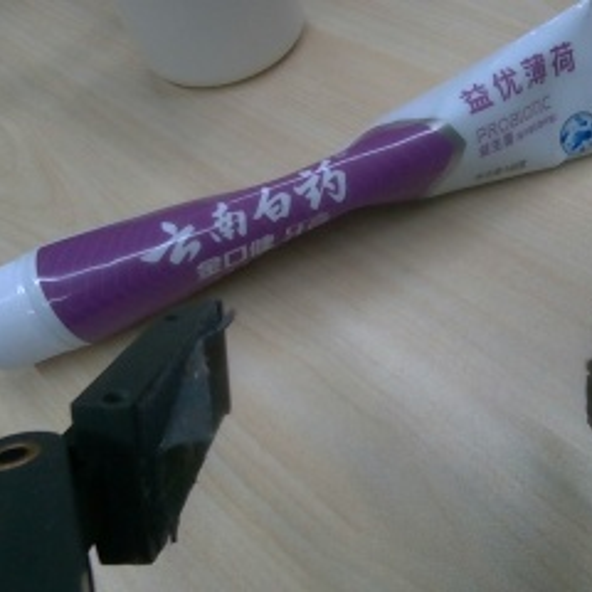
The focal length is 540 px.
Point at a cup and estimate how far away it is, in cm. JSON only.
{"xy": [208, 43], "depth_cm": 19.1}
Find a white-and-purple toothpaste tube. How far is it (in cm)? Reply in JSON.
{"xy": [529, 112], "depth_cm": 14.6}
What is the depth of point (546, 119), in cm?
14.9
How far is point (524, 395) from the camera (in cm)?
13.1
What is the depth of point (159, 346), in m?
0.078
